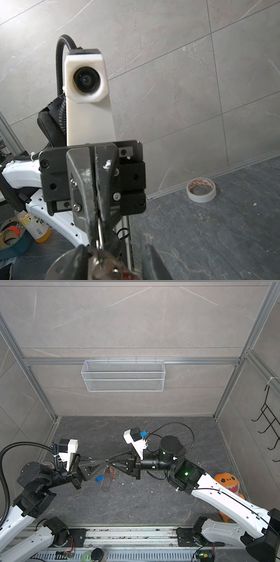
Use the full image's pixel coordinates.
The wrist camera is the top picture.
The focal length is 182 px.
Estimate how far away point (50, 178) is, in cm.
17.1
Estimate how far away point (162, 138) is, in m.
0.70
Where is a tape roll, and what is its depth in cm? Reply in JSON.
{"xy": [201, 190], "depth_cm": 63.6}
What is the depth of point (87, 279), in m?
0.09
